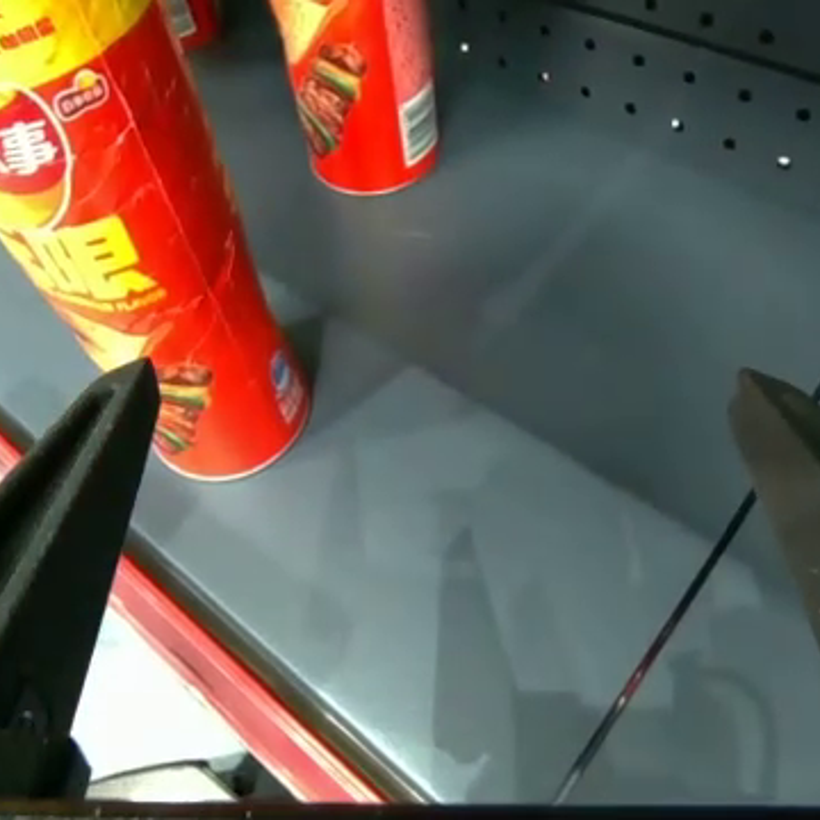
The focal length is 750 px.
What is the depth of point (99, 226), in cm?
17.8
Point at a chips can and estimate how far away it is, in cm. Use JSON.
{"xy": [42, 89], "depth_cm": 14.9}
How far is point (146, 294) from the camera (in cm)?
20.0
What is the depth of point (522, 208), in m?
0.350
